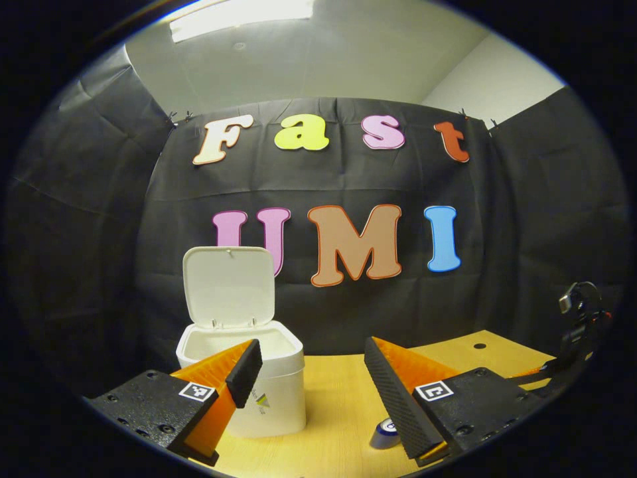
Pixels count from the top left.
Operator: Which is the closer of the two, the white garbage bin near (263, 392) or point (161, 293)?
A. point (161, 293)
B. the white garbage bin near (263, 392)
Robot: B. the white garbage bin near (263, 392)
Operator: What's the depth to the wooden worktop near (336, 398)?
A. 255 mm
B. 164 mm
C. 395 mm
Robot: C. 395 mm
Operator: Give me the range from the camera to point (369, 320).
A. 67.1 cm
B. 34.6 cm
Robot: A. 67.1 cm
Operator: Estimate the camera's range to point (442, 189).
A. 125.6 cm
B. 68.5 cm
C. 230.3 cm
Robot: B. 68.5 cm
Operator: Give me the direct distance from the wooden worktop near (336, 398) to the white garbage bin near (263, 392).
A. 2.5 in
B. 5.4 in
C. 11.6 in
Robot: C. 11.6 in
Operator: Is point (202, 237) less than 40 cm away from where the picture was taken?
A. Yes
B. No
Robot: B. No
